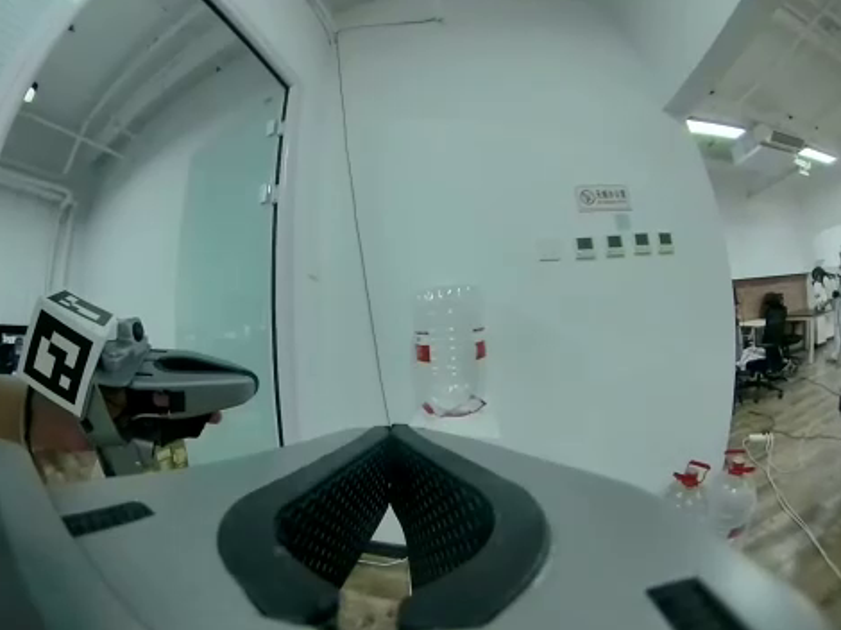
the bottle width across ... 22.9 cm
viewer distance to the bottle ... 84.5 cm
